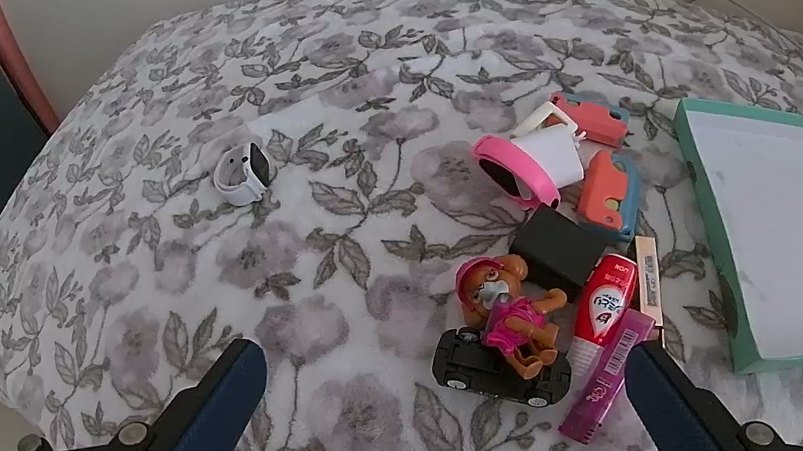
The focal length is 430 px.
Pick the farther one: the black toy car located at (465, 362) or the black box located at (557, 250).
The black box.
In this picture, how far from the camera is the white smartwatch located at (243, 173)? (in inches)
13.5 inches.
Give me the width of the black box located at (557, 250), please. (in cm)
5.1 centimetres.
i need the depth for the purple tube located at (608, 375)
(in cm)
20.8 centimetres.
